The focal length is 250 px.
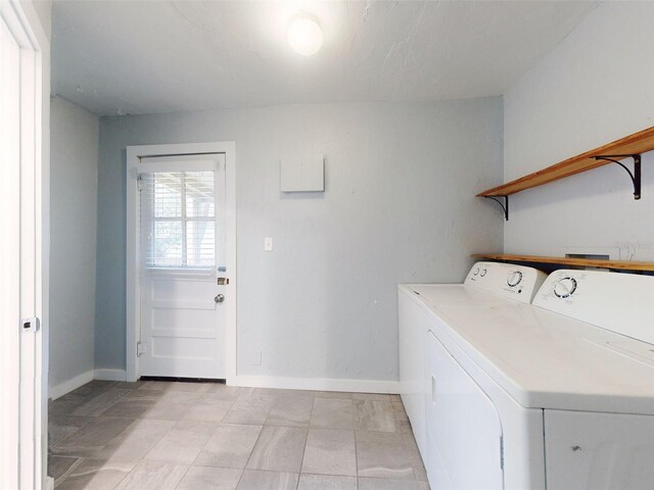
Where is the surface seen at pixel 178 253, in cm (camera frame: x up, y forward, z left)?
(-7, 212, 127)

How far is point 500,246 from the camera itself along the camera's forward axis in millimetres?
1904

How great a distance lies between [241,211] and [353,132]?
1.11 m

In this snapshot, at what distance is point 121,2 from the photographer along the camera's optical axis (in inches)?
46.0

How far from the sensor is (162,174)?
2117 millimetres

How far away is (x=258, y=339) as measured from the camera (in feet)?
6.66

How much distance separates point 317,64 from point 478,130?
1303 millimetres

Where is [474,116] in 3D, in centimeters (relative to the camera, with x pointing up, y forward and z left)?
(99, 191, -114)

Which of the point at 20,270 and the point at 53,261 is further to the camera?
the point at 53,261

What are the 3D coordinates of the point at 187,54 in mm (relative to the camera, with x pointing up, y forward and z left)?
(1140, 1482, 834)

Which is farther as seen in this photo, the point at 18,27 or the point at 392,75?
the point at 392,75

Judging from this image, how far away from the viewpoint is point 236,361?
6.68 ft

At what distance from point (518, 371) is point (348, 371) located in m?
1.59

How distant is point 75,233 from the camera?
6.54 feet

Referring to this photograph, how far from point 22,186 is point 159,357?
1665 mm

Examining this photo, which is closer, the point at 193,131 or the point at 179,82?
the point at 179,82

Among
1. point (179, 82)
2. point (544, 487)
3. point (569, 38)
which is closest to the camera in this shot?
point (544, 487)

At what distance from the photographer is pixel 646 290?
0.80m

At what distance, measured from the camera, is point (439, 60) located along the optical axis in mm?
1521

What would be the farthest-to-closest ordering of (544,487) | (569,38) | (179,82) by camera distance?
(179,82)
(569,38)
(544,487)

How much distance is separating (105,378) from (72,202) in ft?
4.89

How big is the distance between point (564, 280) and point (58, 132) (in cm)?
333

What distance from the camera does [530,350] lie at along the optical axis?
691 mm
